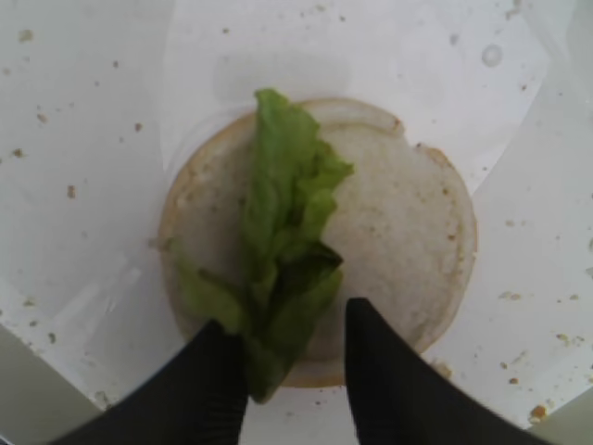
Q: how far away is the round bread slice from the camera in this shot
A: The camera is separated from the round bread slice by 13.0 cm.
